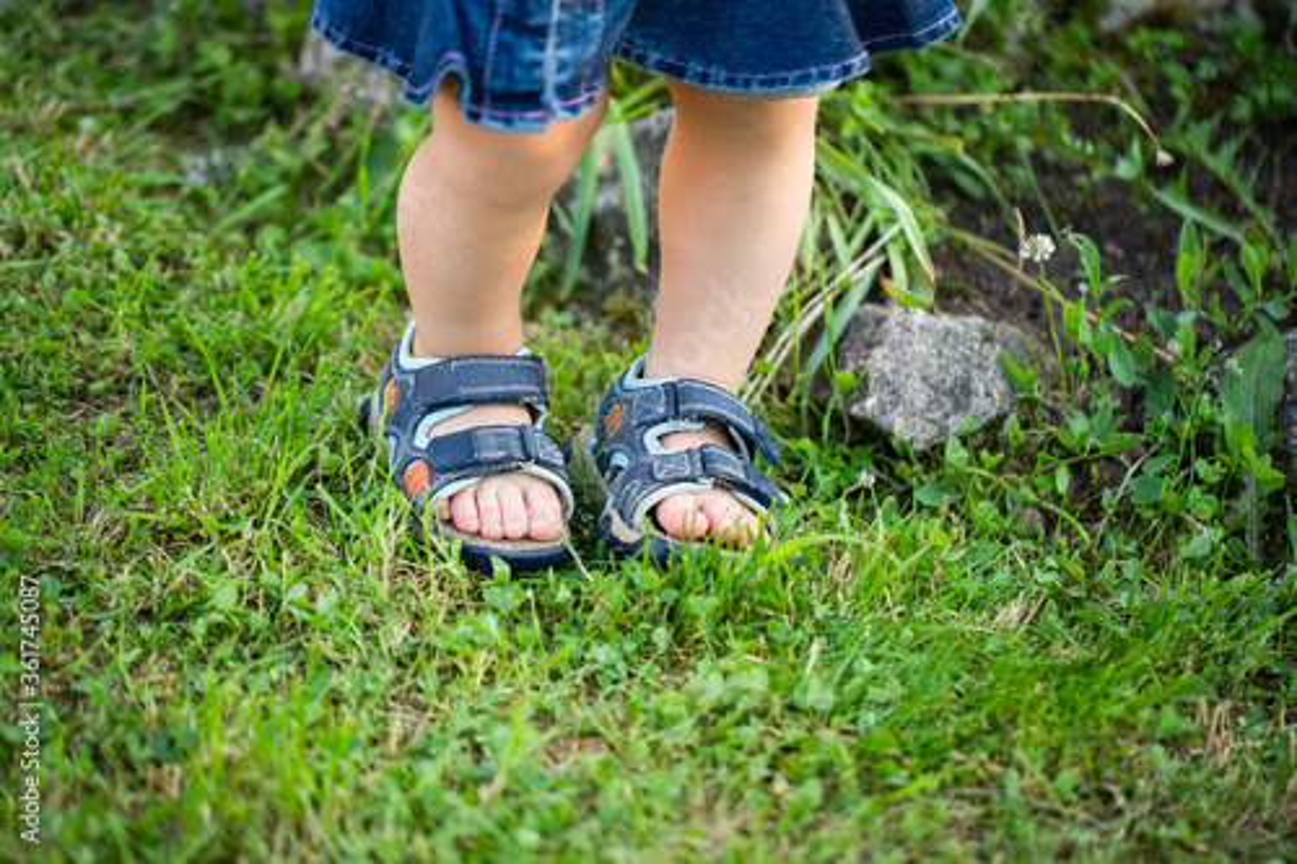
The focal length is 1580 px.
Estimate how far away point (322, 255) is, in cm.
80.6
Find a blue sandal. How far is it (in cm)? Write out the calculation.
Position in the image: (470, 447)
Edge pixels: (398, 346), (556, 566)
Apparent span = sqrt((556 - 398)^2 + (566 - 346)^2) = 271 px
Real span: about 11.0 cm
Depth = focal length * real span / apparent span = 1580 * 11.0 / 271 = 64.1 cm
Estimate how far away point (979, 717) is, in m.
0.572
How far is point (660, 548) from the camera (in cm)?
62.1
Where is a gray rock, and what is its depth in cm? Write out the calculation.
Position in the image: (932, 372)
Edge pixels: (839, 367), (1046, 372)
Apparent span = sqrt((1046 - 839)^2 + (372 - 367)^2) = 207 px
Real span: about 9.6 cm
Depth = focal length * real span / apparent span = 1580 * 9.6 / 207 = 73.3 cm
